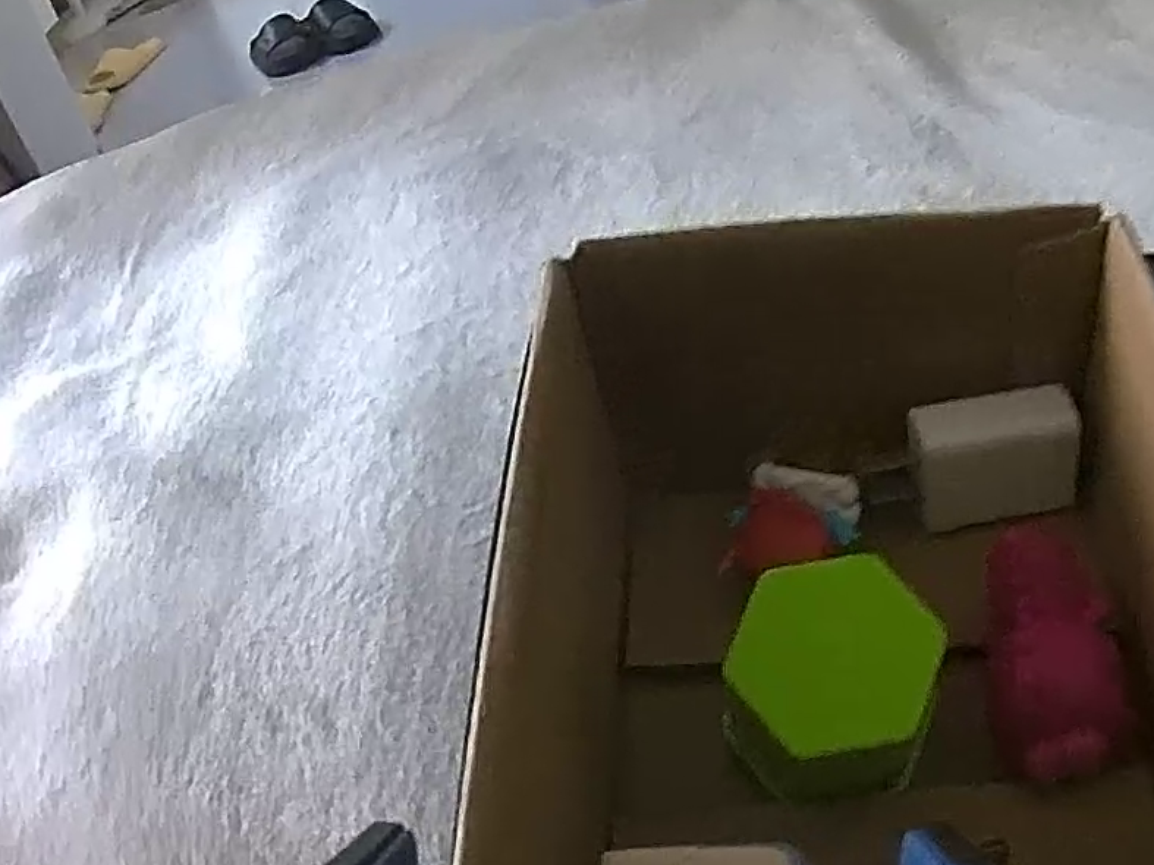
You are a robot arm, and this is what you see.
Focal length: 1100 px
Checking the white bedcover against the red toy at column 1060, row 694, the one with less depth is the red toy.
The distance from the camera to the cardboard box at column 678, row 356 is 304 millimetres.
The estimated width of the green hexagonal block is 48 millimetres.
